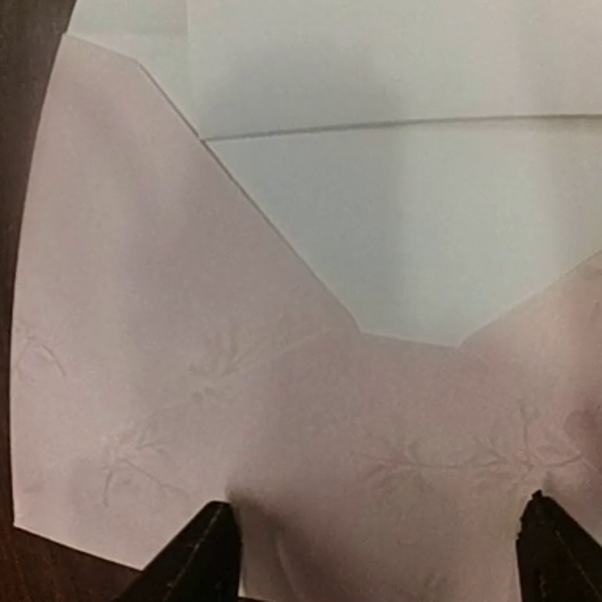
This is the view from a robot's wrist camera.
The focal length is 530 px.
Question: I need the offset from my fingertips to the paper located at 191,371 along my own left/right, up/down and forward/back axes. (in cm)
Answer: Left 4 centimetres, up 3 centimetres, forward 1 centimetre

